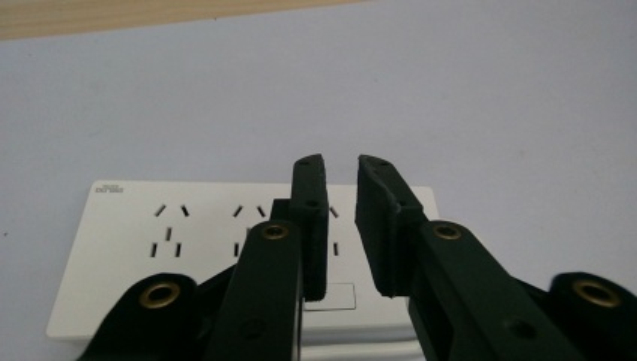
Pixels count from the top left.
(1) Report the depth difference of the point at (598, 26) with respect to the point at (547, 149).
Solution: about 4.1 inches
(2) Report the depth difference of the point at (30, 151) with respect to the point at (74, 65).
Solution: about -1.5 inches
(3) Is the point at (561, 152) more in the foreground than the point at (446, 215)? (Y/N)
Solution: N
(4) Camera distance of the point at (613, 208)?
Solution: about 10.2 inches
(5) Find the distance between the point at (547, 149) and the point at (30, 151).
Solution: about 15.6 inches
